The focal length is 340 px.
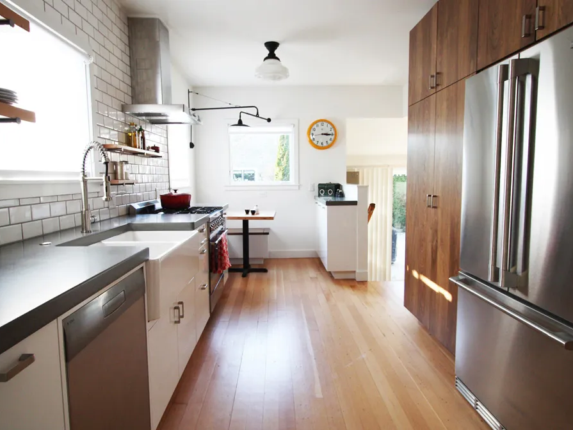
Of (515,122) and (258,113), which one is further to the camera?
(258,113)

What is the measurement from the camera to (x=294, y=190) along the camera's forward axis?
538 centimetres

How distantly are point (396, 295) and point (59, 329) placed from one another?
335cm

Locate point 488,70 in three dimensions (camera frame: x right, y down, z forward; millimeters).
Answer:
(973, -696, 1643)

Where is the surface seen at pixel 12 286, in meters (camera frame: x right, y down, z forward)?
(-0.78, 0.20, 0.99)

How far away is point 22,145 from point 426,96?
255 centimetres

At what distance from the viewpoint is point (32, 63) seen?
1.90 m

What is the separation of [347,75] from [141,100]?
112 inches

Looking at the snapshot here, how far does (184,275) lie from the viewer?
206 cm

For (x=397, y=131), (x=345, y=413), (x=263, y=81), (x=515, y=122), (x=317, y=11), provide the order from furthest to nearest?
(x=397, y=131)
(x=263, y=81)
(x=317, y=11)
(x=345, y=413)
(x=515, y=122)

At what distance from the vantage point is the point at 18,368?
2.43 ft

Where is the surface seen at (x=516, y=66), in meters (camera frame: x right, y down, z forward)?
(0.97, -0.63, 1.44)

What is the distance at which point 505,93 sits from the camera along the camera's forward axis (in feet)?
4.99

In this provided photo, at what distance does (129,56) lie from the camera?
3.02m

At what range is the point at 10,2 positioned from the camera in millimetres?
1628

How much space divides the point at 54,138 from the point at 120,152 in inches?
29.0

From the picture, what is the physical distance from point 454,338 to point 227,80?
4.30 metres

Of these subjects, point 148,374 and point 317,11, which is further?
point 317,11

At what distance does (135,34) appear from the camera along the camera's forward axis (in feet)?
9.87

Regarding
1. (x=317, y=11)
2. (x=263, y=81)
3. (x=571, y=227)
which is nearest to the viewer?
(x=571, y=227)

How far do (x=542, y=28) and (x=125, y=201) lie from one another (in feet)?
9.52

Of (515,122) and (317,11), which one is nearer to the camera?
(515,122)

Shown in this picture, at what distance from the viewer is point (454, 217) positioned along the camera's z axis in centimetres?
213
